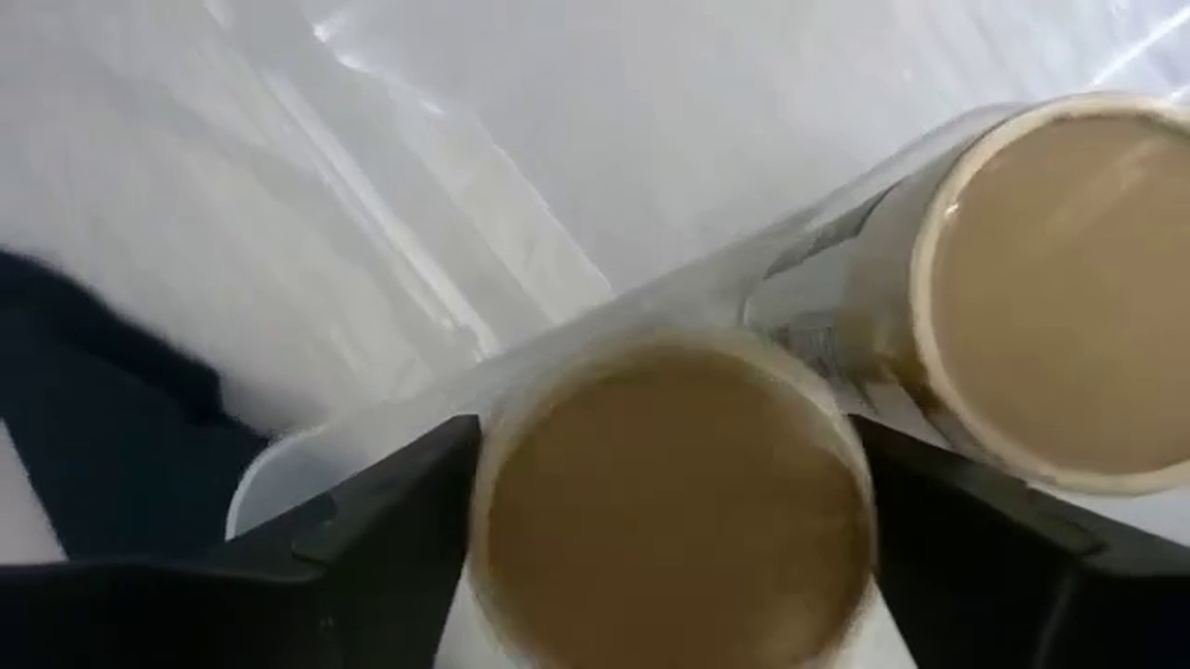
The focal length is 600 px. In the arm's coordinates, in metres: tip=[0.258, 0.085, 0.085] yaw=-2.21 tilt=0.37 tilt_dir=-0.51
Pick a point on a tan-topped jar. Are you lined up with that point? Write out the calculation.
Tan-topped jar: pixel (674, 502)
Going straight down, the gripper lands at: (664, 438)
Offset right in the image: about 0.001 m
Offset up in the image: about -0.006 m
Image right, in the arm's axes = (cos(yaw), sin(yaw)) = (cos(-2.21), sin(-2.21)) = (-0.597, -0.803)
Image up, in the arm's axes = (-sin(yaw), cos(yaw)) = (0.803, -0.597)
Move = offset right * image right + offset up * image up = 0.001 * (-0.597, -0.803) + (-0.006) * (0.803, -0.597) = (-0.005, 0.003) m
Target = tip + move = (0.258, 0.085) + (-0.005, 0.003) = (0.253, 0.088) m
Distance to move = sqrt((-0.005)^2 + 0.003^2) = 0.006 m
Lined up (within 0.02 m)? 0.006 < 0.02, so yes
